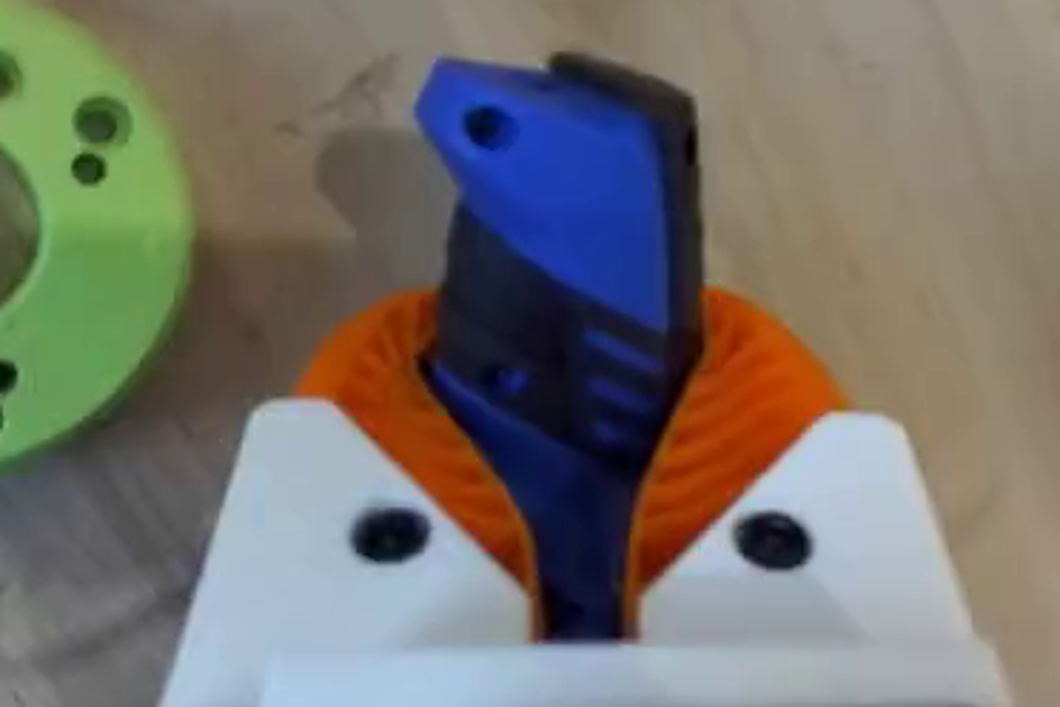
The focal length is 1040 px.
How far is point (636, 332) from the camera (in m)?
0.172
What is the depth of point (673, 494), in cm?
15.6
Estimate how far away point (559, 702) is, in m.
0.109
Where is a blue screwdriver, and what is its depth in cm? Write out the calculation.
Position in the image: (568, 312)
Edges: (431, 348), (699, 345)
Size in pixels = sqrt((699 - 431)^2 + (348 - 345)^2) = 268 px
Real size ≈ 4.5 cm
Distance from the camera = focal length * real size / size in pixels = 1040 * 4.5 / 268 = 17.5 cm
